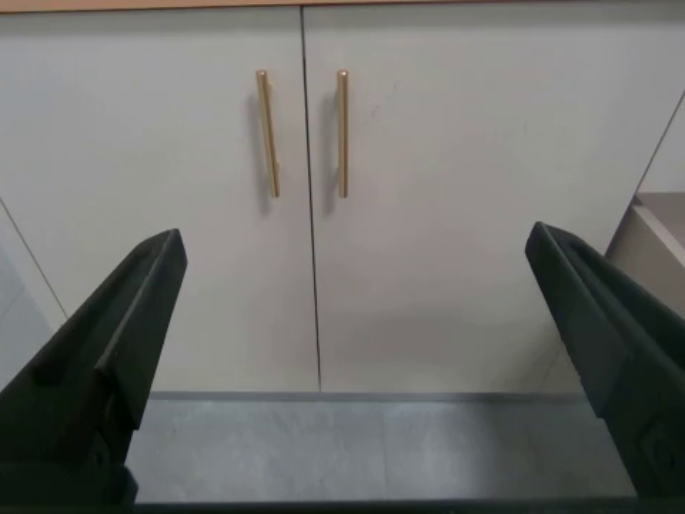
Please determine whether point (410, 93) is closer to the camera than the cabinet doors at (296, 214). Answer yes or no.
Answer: yes
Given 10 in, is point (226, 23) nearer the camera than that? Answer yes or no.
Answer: no
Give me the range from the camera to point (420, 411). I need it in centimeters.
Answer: approximately 91.0 cm
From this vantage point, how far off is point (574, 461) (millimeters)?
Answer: approximately 834 mm
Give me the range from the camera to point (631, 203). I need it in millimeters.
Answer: approximately 584 mm
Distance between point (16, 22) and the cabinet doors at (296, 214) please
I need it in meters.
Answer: approximately 0.344 m
